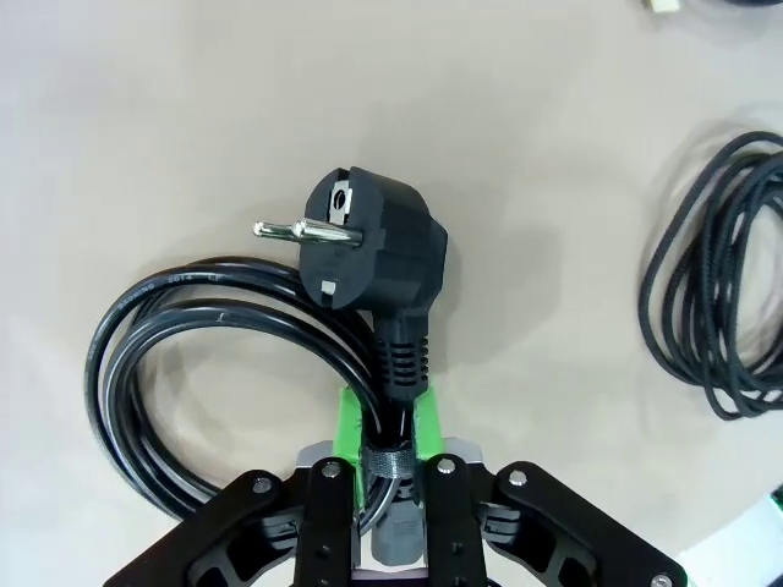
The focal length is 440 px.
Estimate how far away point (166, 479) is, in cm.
15.9
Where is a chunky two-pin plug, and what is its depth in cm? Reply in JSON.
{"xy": [371, 239], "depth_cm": 10.6}
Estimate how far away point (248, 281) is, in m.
0.14
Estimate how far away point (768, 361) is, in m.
0.17
